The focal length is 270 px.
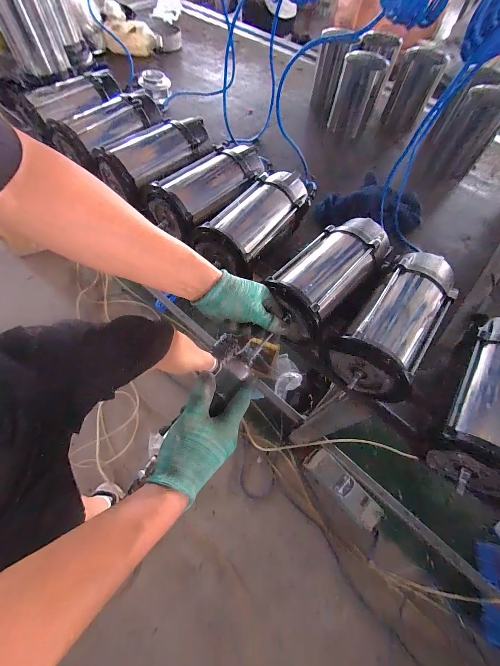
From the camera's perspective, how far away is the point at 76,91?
0.712 m

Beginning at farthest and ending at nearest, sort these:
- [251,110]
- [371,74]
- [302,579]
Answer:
1. [302,579]
2. [251,110]
3. [371,74]

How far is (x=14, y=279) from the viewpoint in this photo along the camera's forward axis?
5.264ft

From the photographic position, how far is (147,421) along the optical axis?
3.903 ft

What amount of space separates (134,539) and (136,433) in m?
1.024

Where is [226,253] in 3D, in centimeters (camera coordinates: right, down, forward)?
(-4.2, -14.3, 47.8)

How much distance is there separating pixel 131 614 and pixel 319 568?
67.9 cm

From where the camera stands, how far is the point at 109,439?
3.767ft

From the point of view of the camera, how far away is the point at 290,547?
1.012 meters

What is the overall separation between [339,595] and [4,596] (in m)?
1.232

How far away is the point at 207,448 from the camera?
0.297m

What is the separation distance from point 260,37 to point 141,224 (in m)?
1.453

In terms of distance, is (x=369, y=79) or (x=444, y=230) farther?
(x=369, y=79)

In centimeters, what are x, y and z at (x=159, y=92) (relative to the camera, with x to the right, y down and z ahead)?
(-28.5, -75.8, 84.6)

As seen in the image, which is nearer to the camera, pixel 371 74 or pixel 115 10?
pixel 371 74

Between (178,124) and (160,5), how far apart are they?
1312mm

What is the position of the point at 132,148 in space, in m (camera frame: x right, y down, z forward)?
(-0.260, -0.410, 0.594)

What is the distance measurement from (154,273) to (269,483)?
106.1cm

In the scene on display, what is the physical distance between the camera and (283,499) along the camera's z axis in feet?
3.564

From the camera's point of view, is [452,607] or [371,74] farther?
[452,607]

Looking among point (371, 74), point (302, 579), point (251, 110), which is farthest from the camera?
point (302, 579)

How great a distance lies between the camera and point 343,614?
0.988 meters

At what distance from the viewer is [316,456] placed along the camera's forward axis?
1.091 m
